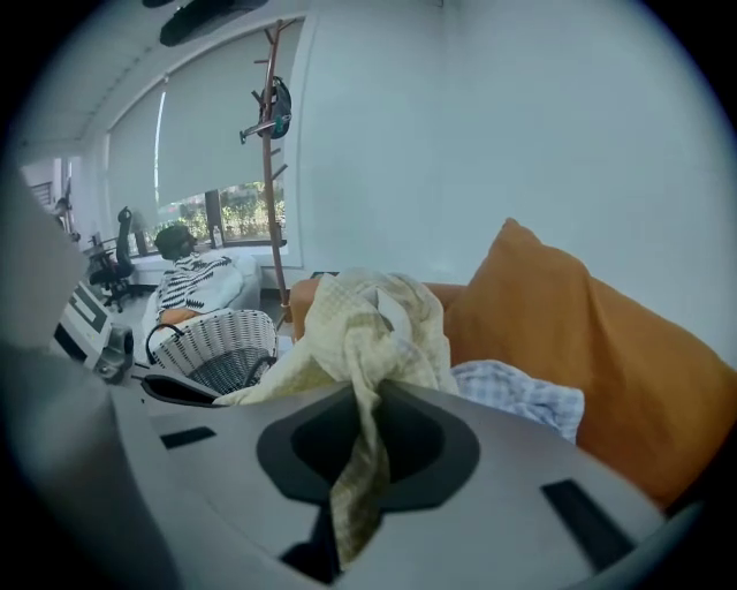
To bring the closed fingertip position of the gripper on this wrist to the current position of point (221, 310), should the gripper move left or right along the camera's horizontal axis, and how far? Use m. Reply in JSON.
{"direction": "left", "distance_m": 0.715}

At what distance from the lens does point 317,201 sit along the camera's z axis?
0.984 m

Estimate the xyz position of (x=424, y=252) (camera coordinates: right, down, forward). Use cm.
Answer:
(34.1, -28.5, 110.1)

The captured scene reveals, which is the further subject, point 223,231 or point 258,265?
point 223,231

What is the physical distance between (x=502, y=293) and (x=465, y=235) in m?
0.960

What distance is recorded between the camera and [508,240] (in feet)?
0.826

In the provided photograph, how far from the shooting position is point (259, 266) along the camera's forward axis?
1.026 meters

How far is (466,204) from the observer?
924 millimetres

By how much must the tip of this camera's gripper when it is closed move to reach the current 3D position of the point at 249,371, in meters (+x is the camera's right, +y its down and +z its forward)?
(-0.436, 0.218, 0.424)

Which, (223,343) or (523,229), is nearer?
(523,229)

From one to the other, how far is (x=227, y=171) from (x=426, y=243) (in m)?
1.562

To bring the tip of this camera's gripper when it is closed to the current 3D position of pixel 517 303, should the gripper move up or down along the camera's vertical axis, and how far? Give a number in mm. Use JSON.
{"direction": "up", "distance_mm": 43}

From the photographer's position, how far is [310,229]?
1.060 m

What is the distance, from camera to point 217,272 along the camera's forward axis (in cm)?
79.5

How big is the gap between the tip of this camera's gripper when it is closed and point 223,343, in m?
0.605

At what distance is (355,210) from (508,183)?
98.8 cm

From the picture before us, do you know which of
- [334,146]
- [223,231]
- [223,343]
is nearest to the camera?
[223,343]

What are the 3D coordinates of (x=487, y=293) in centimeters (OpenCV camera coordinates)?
(18.8, -0.5, 25.5)

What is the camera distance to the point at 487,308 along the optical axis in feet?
0.801

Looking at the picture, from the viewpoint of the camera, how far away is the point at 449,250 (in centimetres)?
107.2

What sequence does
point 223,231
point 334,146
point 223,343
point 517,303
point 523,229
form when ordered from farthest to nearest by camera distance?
point 223,231
point 334,146
point 223,343
point 523,229
point 517,303

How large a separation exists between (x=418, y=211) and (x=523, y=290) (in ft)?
3.081

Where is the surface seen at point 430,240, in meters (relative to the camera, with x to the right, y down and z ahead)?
(0.371, -0.360, 1.061)

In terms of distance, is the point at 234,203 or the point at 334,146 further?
the point at 234,203

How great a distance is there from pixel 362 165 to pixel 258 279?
0.925 m

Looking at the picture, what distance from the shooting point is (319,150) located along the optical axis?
2.780ft

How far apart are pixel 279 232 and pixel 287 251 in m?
0.244
